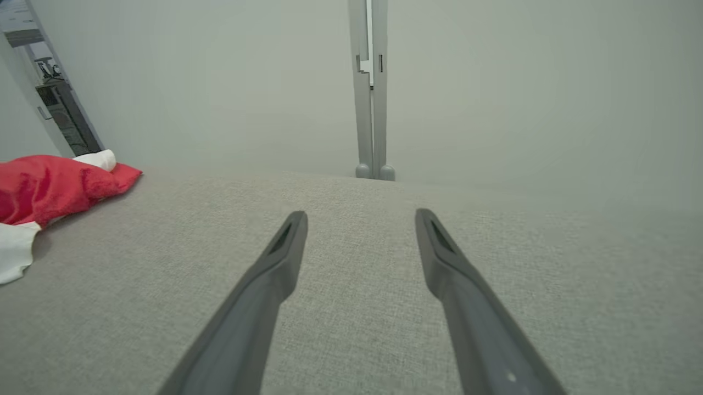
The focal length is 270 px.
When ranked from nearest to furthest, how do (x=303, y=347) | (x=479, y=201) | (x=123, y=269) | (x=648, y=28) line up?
(x=303, y=347), (x=123, y=269), (x=479, y=201), (x=648, y=28)

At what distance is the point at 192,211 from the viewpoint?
0.335m

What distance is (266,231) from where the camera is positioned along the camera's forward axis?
0.287 meters

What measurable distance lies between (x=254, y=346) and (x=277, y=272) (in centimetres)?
2.2

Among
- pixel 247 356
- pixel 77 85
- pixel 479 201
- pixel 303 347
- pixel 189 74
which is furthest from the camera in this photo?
pixel 77 85

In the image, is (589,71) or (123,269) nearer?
(123,269)

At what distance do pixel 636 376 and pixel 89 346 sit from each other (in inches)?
14.49

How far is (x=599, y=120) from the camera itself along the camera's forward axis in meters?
0.527

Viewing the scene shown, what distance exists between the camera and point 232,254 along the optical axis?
10.26 inches

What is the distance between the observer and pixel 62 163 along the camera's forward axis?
1.140 ft

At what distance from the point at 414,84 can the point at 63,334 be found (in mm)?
644

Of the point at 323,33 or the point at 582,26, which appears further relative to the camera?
the point at 323,33

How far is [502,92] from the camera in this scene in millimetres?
551

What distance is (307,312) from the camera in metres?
0.202

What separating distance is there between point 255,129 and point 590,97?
78.3cm

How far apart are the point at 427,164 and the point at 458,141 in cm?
9.3

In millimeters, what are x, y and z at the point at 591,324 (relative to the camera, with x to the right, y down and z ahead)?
(166, 88, 181)

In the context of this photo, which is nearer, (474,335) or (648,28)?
(474,335)

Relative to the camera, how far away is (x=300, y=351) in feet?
0.583

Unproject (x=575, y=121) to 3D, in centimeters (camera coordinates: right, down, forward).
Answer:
(45.7, -15.5, 54.0)

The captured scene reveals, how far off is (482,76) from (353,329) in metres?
0.561

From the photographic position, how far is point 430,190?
35.6 centimetres

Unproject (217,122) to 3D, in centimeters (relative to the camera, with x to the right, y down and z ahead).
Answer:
(-39.4, -21.9, 78.6)
